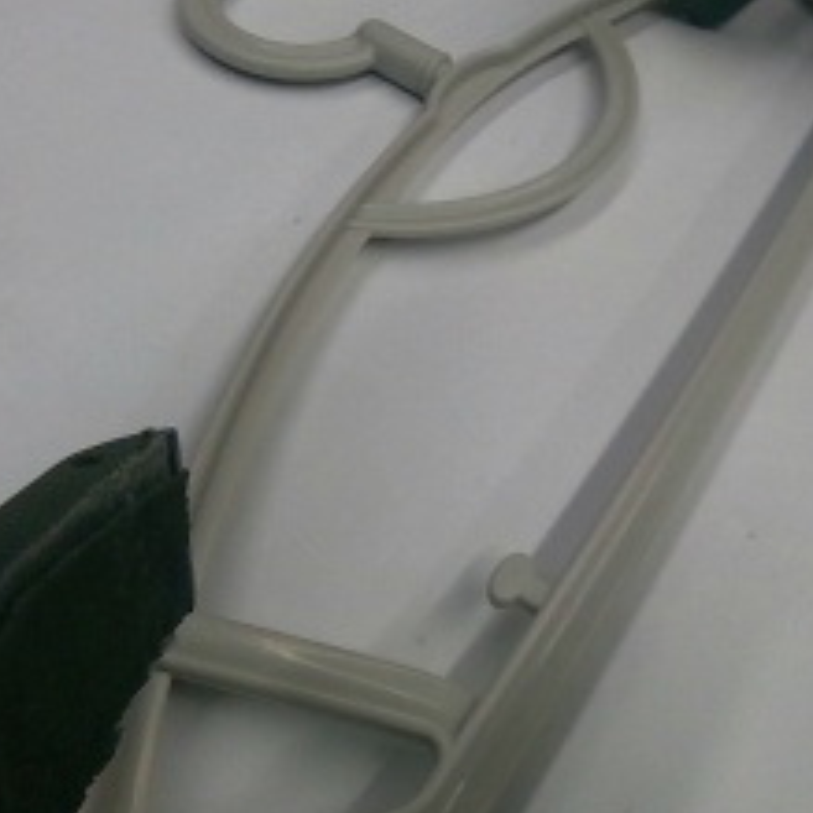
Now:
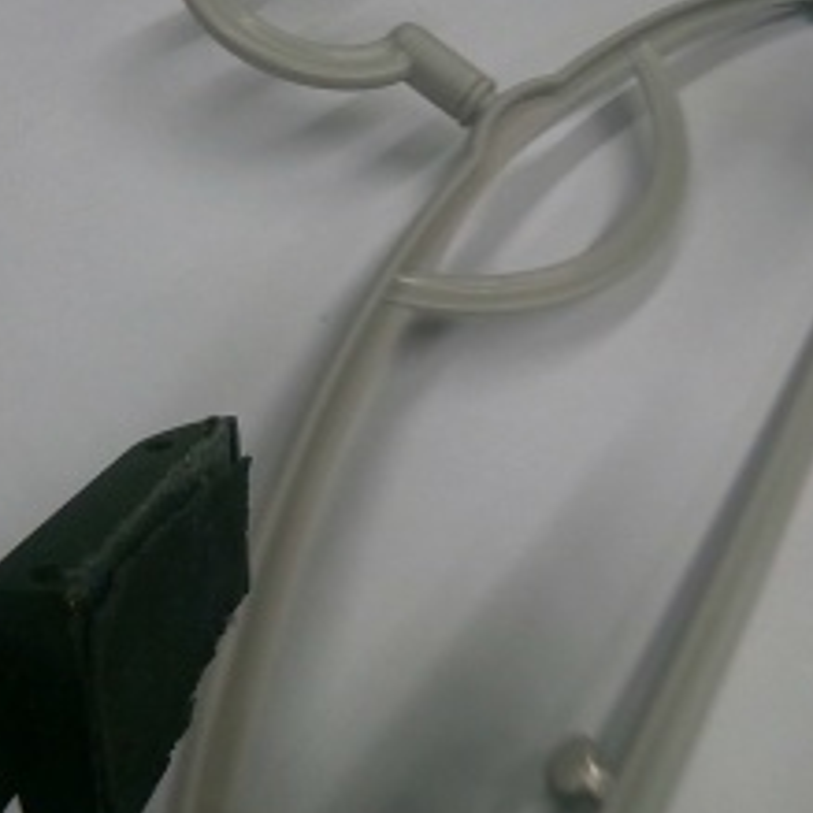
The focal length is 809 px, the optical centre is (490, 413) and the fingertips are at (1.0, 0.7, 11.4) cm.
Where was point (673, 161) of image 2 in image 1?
[623, 101]
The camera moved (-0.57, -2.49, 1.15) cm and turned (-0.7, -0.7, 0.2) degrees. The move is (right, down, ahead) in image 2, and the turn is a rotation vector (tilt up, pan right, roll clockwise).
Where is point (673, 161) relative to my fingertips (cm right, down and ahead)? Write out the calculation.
Match in image 1: (623, 101)
Lens distortion: small
Without the rotation = (623, 101) rotated by (0.7, 0.7, -0.2) degrees = (633, 88)
Parallax in y = 88 - 161 = -73 px
Pixels from centre = 88 - 413 = -325 px
Depth = (focal length × move down - pixels from centre × move ahead) / parallax = (809 × (-2.49) - (-325) × 1.15) / (-73) = (-2014.41 - (-373.75)) / (-73) = -1640.66 / (-73) = 22.5 cm
Right of the camera = (x - centre x) × depth / focal length = (673 - 490) × 22.5 / 809 = 5.1 cm
Down from the camera = (y - centre y) × depth / focal length = (161 - 413) × 22.5 / 809 = -7.0 cm
Offset = (right, down, depth) - fingertips = (5.1, -7.0, 22.5) - (1.0, 0.7, 11.4) = (4.1, -7.7, 11.1) cm
Between the fingers? no
